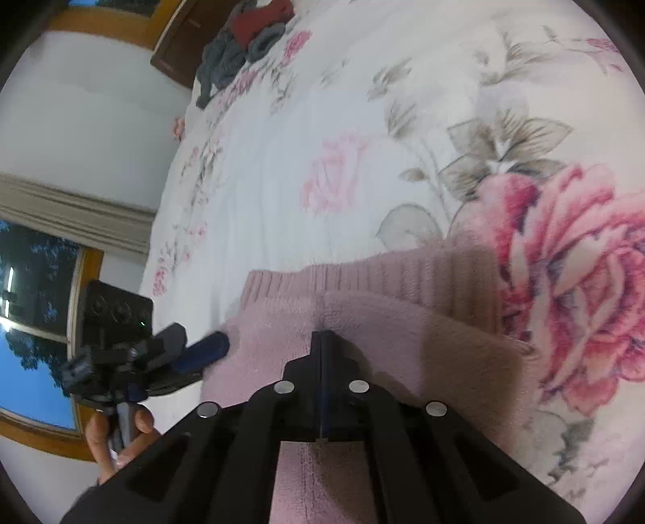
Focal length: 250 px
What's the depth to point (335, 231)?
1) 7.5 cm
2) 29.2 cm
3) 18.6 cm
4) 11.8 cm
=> 3)
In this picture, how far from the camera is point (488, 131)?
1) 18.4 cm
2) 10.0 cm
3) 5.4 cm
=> 2)
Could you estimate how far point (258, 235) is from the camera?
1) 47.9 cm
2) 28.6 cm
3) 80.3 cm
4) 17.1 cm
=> 2)
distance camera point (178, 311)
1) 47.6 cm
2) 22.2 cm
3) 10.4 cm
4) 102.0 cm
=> 1)
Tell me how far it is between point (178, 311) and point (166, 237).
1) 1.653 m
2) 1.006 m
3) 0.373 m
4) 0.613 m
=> 3)
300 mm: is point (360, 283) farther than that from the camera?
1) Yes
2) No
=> 2)
